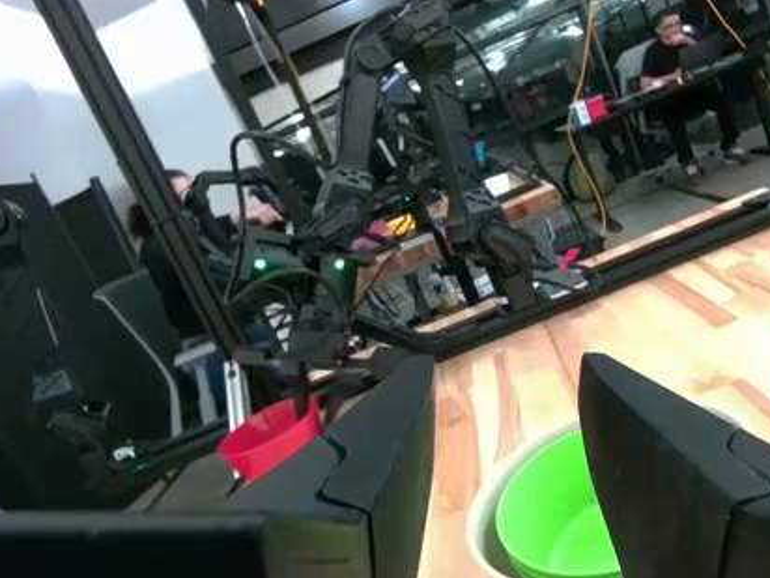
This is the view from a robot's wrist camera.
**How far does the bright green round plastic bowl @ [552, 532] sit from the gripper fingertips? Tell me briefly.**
0.257 meters.

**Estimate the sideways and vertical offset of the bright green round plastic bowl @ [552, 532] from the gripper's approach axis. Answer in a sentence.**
You'd move 0.039 meters to the right and 0.189 meters down.

